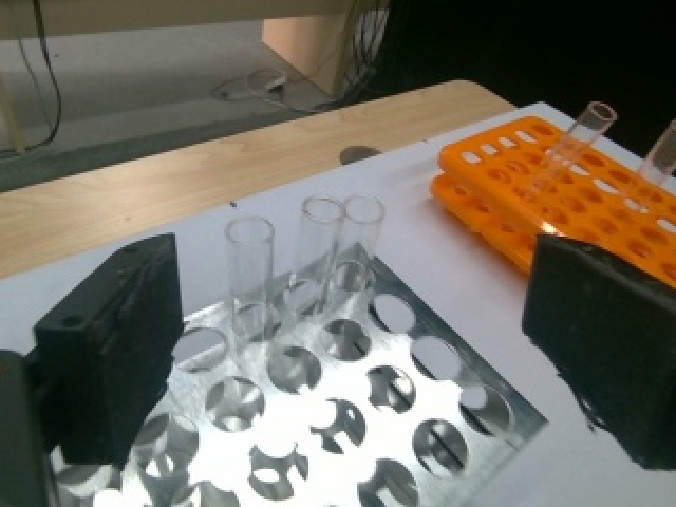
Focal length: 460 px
> How far away from the viewer does the metal rack @ (334, 412) sit, in centimeters? Just the number.
14.7
> Tell me which of the orange rack @ (662, 227) and point (144, 134) is more distant from the lens.
point (144, 134)
> Please determine how far apart the orange rack @ (662, 227) and the metal rack @ (334, 412) are. [centimeters] Just the number.
27.1
> Which one is closer to the lens, point (305, 324) or point (203, 161), in this image?
point (305, 324)
> In terms of depth, which comes first from the camera: point (241, 273) or point (96, 220)?
point (241, 273)
> What is the depth value of point (406, 267), in centimeters? Just the number.
30.7
> What's the 3D distance point (305, 324) to point (96, 220), in centimeters? Just the number.
21.6
